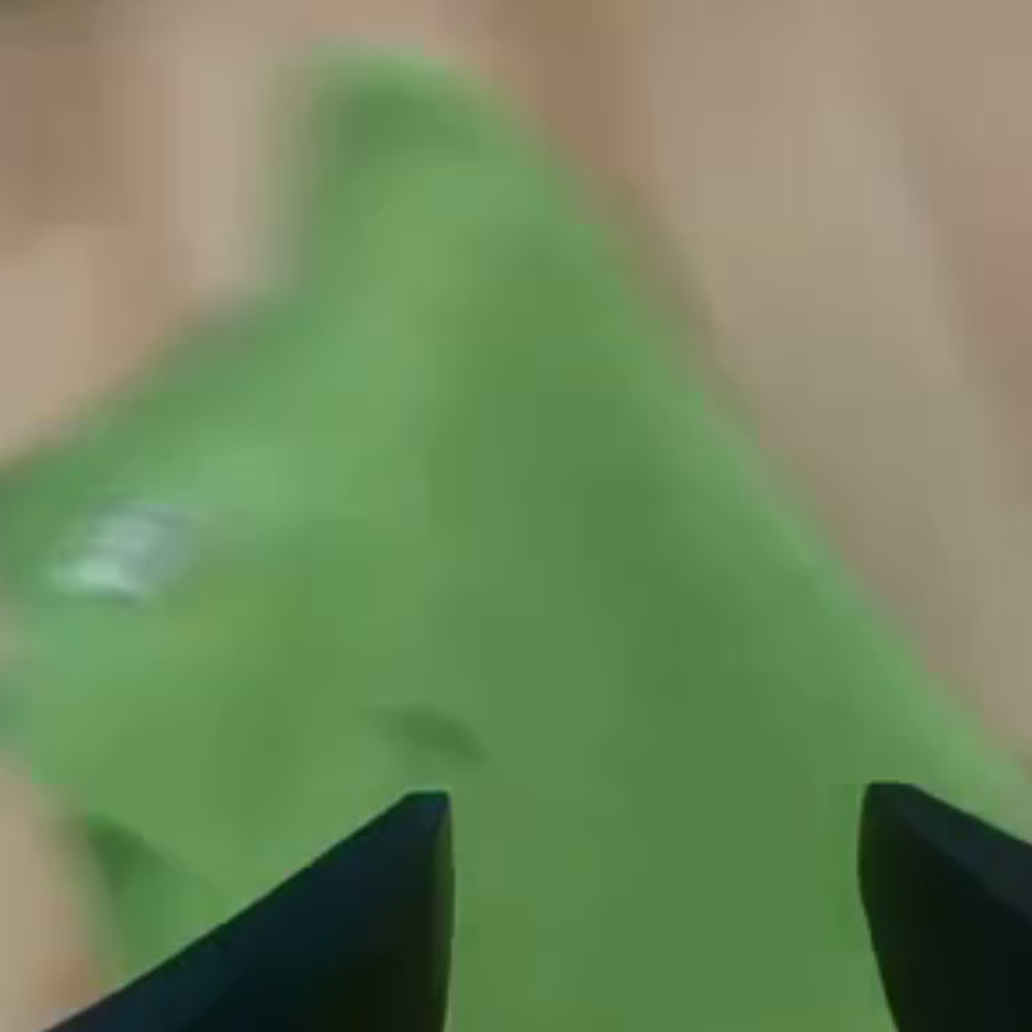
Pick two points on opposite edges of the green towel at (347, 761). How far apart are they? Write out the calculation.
Actual size ≈ 15.4 cm
Endpoints: (114, 939), (751, 453)
Size in the image = sqrt((751 - 114)^2 + (939 - 453)^2) = 801 px
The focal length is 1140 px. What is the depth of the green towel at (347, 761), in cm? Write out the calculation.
Depth = focal length * actual size / size in the image = 1140 * 15.4 / 801 = 21.9 cm
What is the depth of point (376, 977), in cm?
7.7
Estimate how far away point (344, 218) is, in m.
0.25
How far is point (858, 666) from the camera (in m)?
0.19
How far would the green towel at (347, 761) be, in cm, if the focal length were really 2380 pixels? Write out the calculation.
Depth = focal length * actual size / size in the image = 2380 * 15.4 / 801 = 45.8 cm
